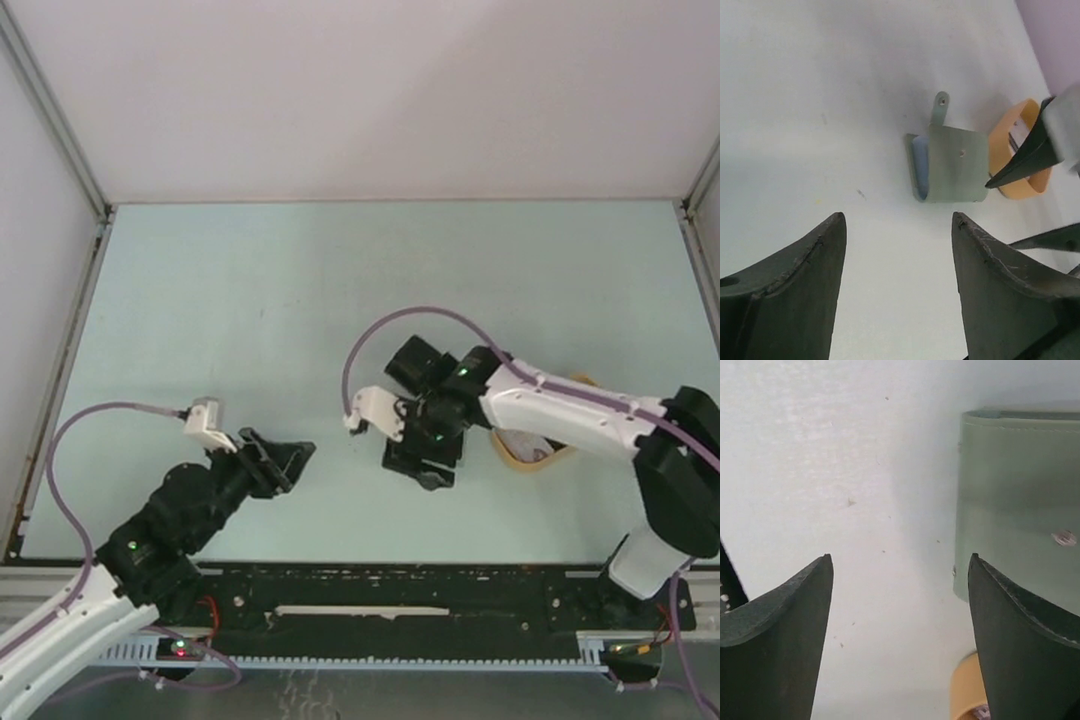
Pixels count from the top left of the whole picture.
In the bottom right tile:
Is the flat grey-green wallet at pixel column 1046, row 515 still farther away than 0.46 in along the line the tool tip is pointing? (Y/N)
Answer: Y.
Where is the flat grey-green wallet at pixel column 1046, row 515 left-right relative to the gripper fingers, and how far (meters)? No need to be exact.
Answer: Right by 0.07 m.
